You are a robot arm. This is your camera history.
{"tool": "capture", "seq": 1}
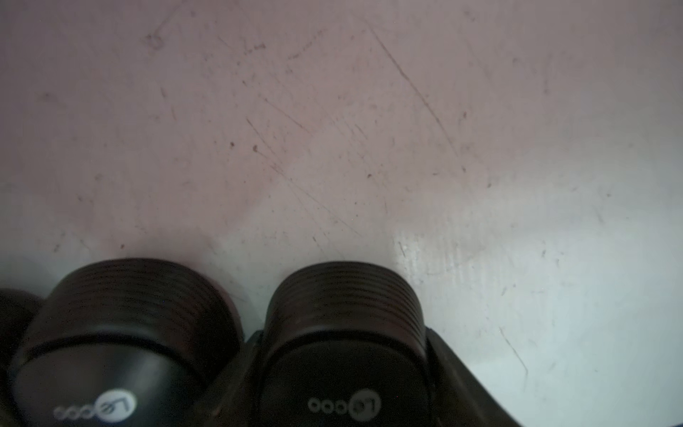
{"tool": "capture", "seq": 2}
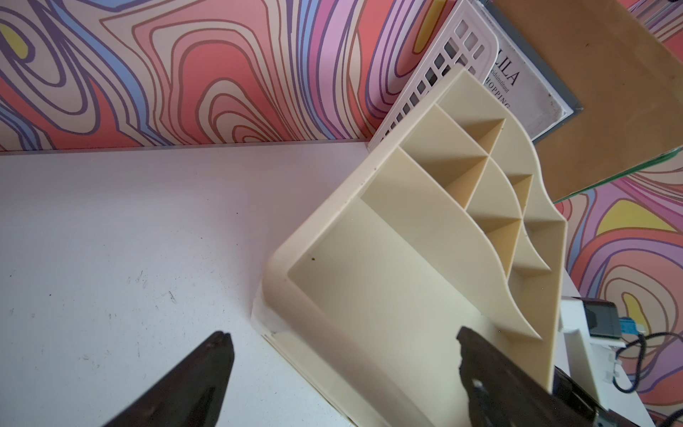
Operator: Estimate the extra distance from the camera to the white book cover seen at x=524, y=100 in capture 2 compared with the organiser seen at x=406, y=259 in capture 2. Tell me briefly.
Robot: I'd say 0.106 m.
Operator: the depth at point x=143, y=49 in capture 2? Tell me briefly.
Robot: 0.269 m or so.
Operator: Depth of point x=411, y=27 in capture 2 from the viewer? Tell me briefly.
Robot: About 0.361 m.
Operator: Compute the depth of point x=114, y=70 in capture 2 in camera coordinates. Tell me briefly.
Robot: I'd say 0.276 m.
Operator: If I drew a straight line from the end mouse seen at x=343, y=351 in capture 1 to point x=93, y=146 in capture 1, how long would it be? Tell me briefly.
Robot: My estimate is 0.106 m.
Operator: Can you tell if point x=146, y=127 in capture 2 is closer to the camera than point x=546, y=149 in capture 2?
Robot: Nope.
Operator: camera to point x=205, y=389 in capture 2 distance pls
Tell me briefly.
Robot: It's about 0.082 m away.
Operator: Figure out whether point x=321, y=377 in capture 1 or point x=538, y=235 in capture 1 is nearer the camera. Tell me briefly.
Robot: The closer one is point x=321, y=377 in capture 1.
